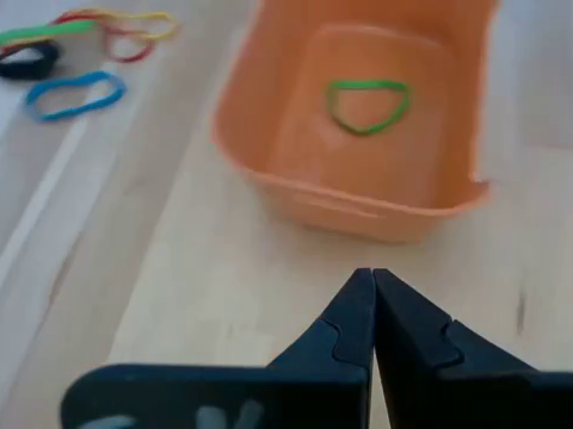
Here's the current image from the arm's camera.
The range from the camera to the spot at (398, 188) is 25.5 cm.
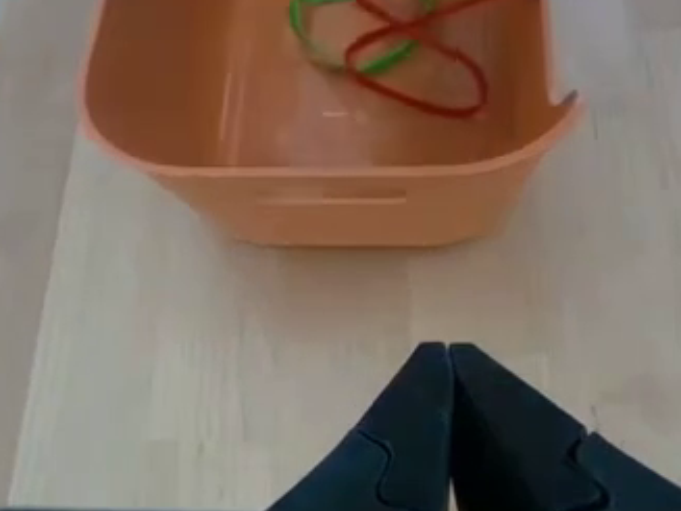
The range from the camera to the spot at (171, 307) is 25.3 cm.
